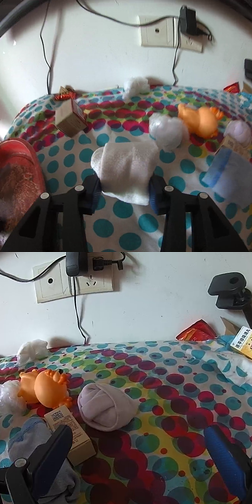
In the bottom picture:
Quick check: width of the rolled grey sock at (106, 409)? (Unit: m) 0.062 metres
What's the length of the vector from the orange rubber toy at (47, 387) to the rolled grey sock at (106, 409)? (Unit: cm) 8.6 centimetres
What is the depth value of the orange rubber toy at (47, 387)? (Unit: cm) 19.3 centimetres
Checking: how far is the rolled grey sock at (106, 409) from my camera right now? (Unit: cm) 17.1 centimetres
